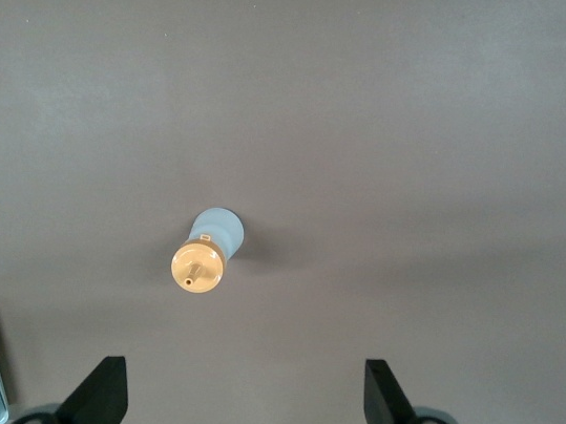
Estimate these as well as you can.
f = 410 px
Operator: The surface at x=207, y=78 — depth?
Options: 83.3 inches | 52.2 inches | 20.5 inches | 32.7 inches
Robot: 20.5 inches
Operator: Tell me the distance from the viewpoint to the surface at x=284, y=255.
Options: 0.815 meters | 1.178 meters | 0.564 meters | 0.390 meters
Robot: 0.564 meters
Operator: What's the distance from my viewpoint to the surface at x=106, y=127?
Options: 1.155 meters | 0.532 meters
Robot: 0.532 meters
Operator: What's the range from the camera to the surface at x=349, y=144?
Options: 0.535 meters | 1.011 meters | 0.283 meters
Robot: 0.535 meters
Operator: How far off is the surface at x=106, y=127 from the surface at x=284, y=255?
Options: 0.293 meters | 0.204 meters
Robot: 0.293 meters
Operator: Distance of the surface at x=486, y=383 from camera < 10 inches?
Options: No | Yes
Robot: No
